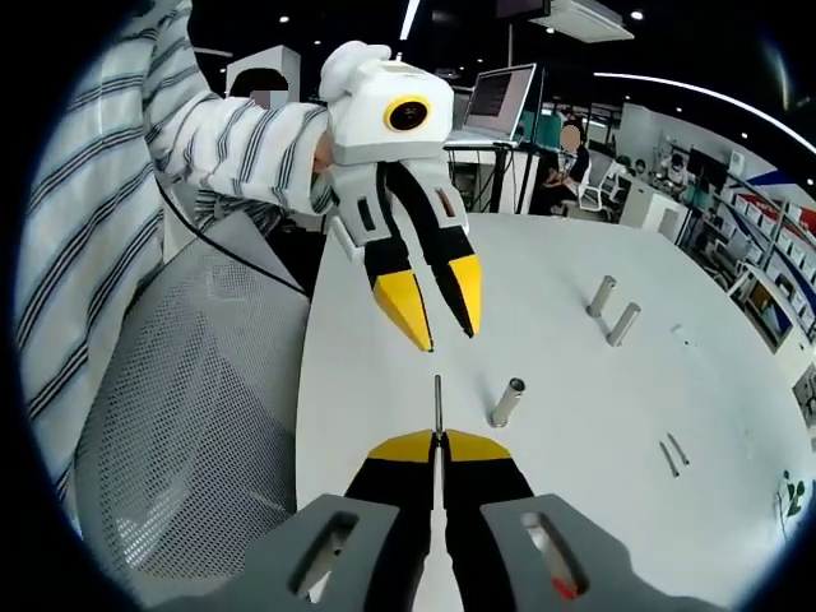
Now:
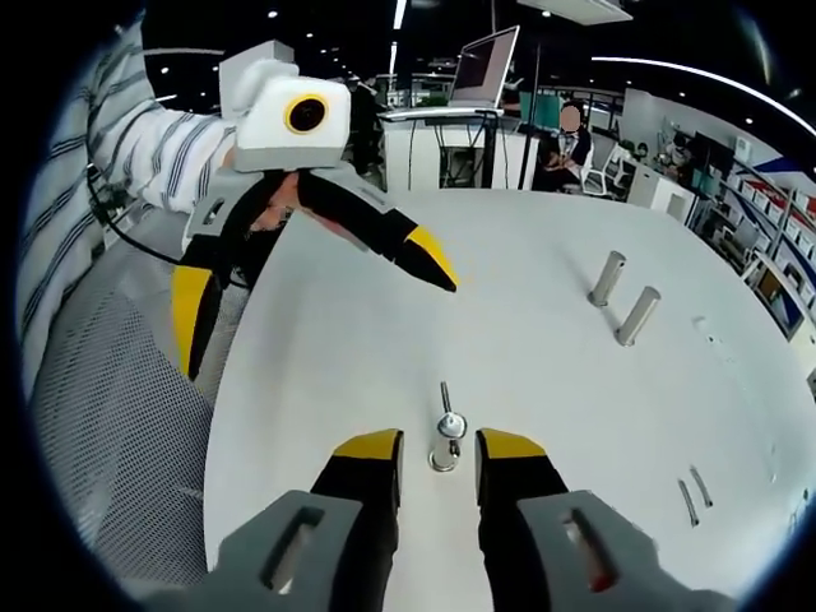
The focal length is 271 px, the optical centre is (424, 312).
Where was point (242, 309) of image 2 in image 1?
[307, 314]
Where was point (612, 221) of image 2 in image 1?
[608, 243]
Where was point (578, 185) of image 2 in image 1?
[575, 201]
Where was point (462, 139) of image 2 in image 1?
[470, 158]
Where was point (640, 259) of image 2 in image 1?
[631, 278]
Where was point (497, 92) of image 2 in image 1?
[513, 125]
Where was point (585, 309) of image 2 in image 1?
[582, 319]
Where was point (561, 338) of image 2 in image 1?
[566, 340]
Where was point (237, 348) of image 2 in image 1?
[311, 347]
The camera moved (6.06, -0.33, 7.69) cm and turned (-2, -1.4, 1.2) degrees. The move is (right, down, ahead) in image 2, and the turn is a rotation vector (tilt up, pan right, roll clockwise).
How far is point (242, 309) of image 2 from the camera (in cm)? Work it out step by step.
Match in image 1: (307, 314)
Lens distortion: too large to triangulate
Depth ≈ 27.0 cm
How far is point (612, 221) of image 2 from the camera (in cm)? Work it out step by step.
Match in image 1: (608, 243)
Lens distortion: too large to triangulate
Depth ≈ 47.3 cm
